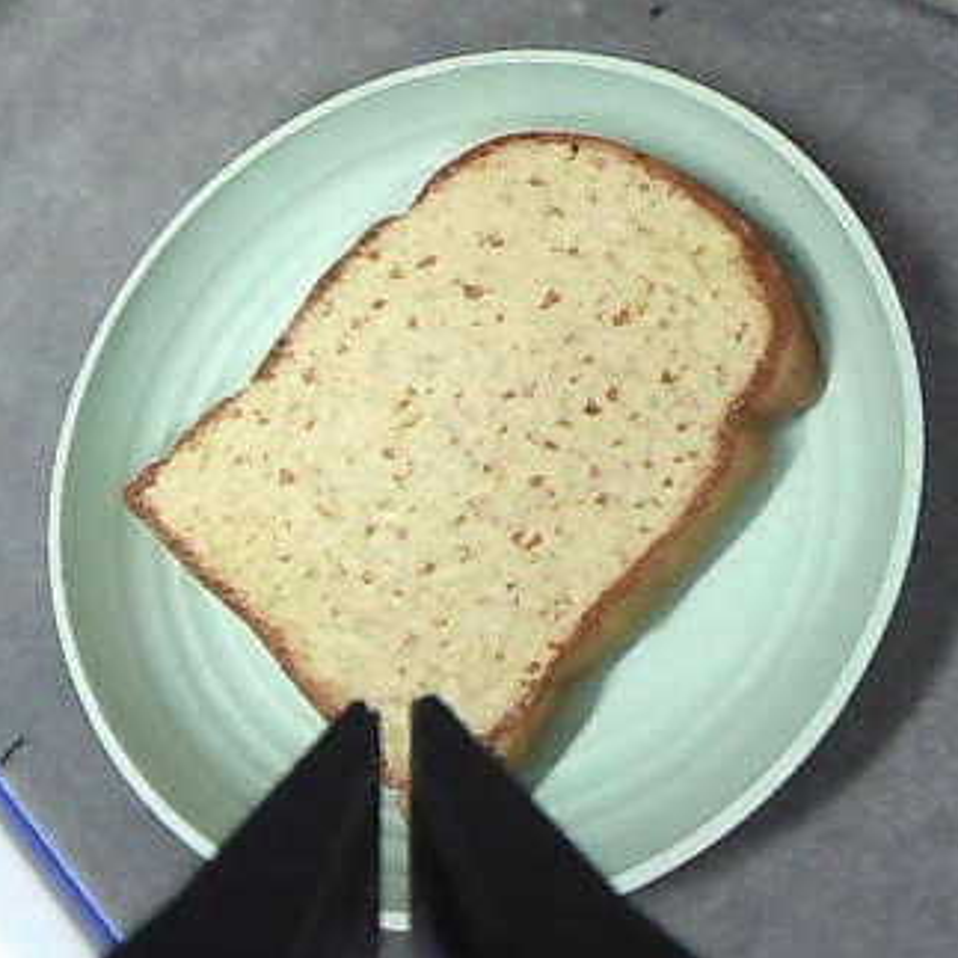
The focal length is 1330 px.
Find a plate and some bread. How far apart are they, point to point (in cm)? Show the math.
Plate: at (677, 740), depth ≈ 27.5 cm
Bread: at (499, 428), depth ≈ 29.3 cm
Difference in the image plane ≈ 7.3 cm
Depth difference = 29.3 - 27.5 = 1.8 cm
Straight-line distance = √(difference in the image plane² + depth difference²) = √(7.3² + 1.8²) = 7.5 cm
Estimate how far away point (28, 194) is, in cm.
40.3
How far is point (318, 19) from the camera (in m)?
0.384
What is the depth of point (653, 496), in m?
0.271
